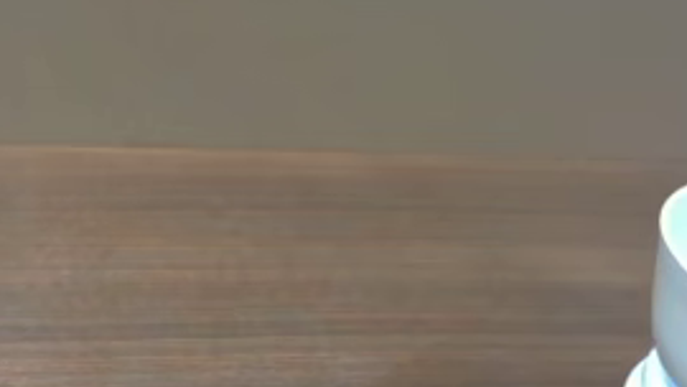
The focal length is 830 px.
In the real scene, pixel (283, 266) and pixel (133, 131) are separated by 0.196 meters, point to point.
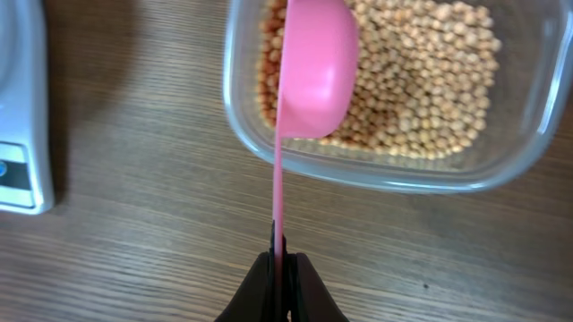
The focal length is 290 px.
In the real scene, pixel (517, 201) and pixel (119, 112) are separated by 0.312 meters, point to point.
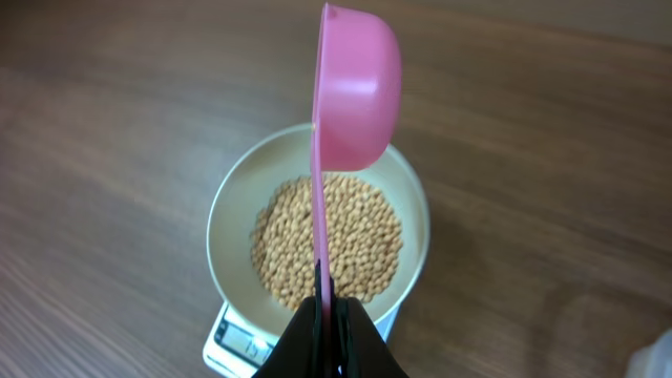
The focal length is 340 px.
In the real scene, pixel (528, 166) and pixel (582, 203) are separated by 0.058 meters, point to point.
